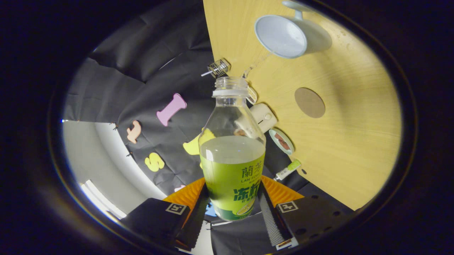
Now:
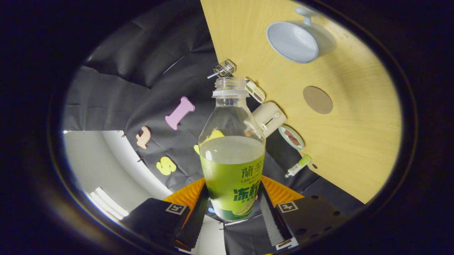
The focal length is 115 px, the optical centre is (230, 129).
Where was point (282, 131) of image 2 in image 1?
[273, 134]
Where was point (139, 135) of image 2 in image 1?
[130, 129]
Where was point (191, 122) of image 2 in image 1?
[182, 119]
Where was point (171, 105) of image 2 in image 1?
[164, 101]
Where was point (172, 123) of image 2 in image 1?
[163, 119]
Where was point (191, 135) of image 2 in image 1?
[181, 132]
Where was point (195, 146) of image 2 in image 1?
[185, 144]
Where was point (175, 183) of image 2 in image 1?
[162, 180]
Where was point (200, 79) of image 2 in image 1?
[195, 77]
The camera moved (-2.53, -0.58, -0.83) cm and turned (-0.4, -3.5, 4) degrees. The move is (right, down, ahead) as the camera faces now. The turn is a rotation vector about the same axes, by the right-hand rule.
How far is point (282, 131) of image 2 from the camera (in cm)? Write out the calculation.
In image 1: (273, 134)
Lens distortion: too large to triangulate
Depth by eye ≈ 67.5 cm
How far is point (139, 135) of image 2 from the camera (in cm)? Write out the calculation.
In image 1: (130, 129)
Lens distortion: too large to triangulate
Depth by eye ≈ 87.2 cm
